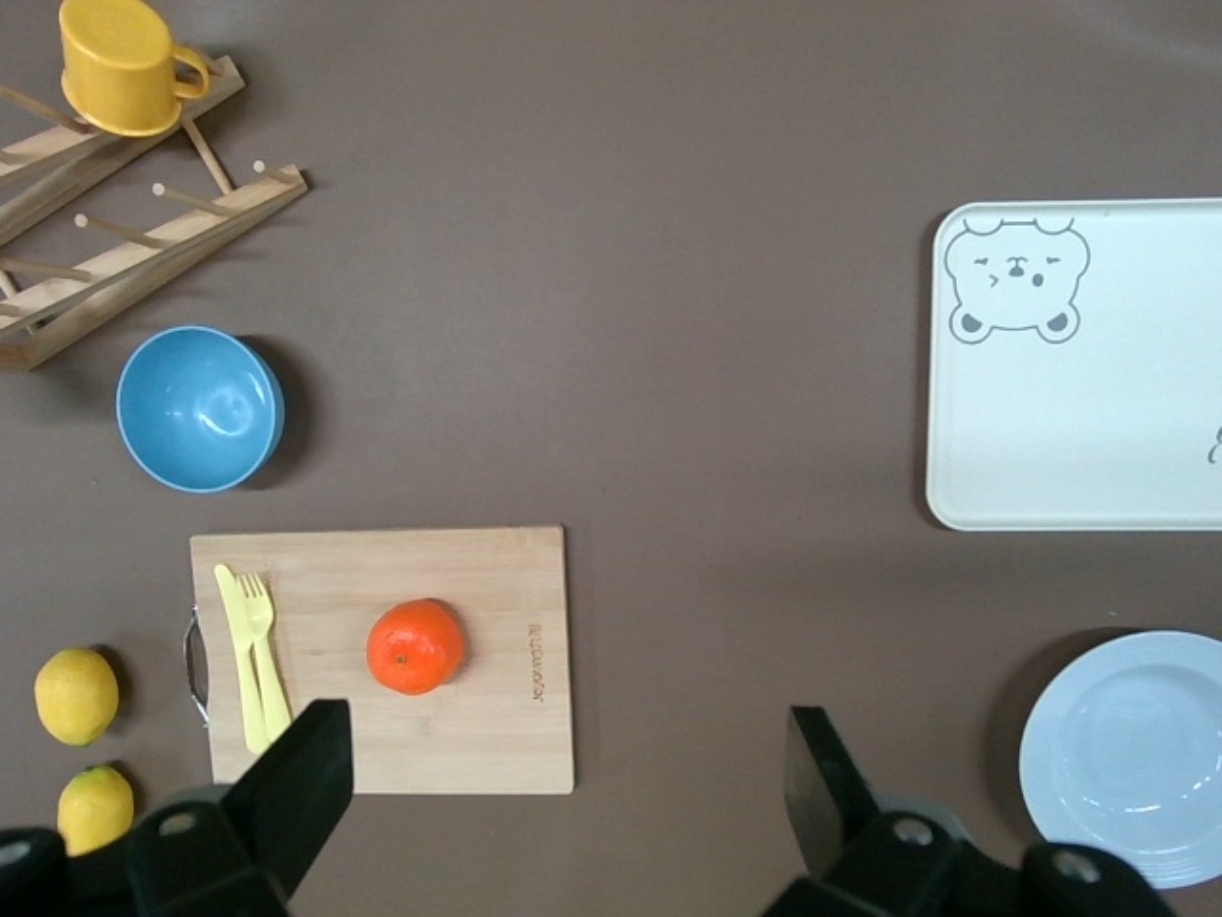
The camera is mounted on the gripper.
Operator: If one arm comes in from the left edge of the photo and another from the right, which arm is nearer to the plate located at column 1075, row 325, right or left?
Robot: right
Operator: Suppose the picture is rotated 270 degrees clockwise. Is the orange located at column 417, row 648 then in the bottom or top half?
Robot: bottom
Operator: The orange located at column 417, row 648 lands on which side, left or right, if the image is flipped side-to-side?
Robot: right
